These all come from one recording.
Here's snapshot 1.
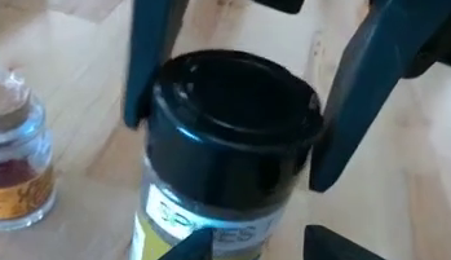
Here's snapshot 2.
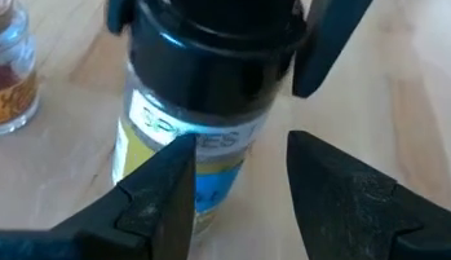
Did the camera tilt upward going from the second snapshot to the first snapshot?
Yes
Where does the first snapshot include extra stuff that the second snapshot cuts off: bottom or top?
Top
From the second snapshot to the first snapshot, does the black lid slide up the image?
No
